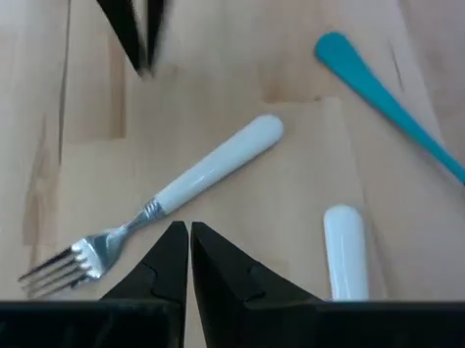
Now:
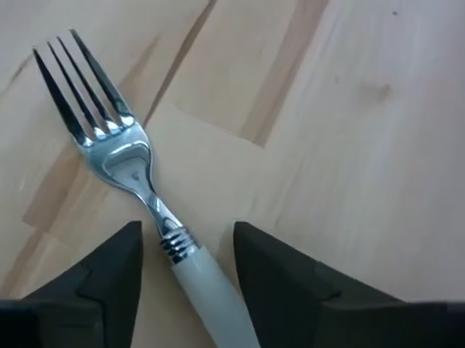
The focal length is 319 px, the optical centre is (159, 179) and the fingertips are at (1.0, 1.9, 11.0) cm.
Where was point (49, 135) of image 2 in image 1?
[14, 204]
